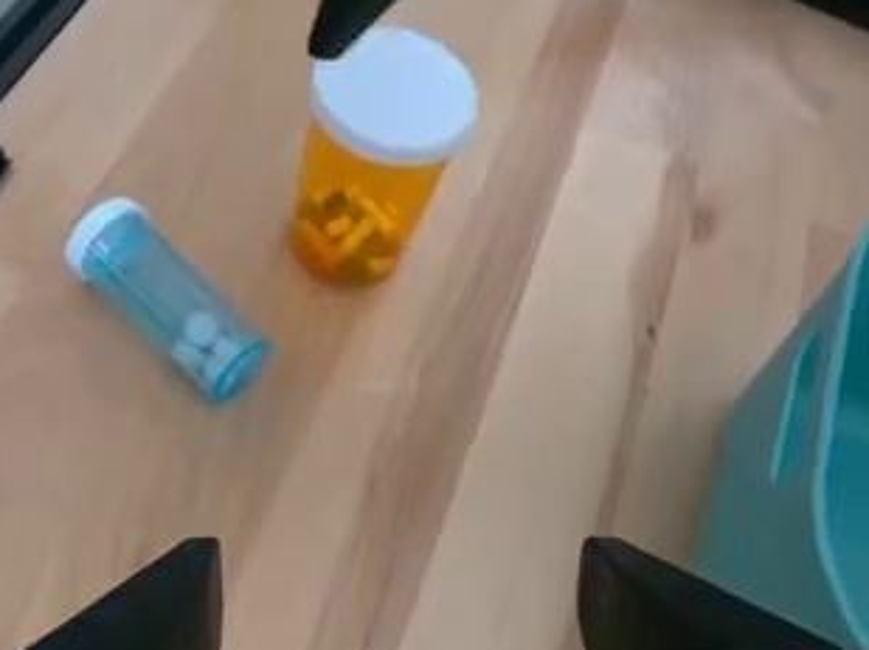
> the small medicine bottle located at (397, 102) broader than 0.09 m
no
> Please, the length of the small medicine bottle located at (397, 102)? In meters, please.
0.073 m
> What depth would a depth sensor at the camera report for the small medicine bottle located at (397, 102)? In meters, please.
0.240 m
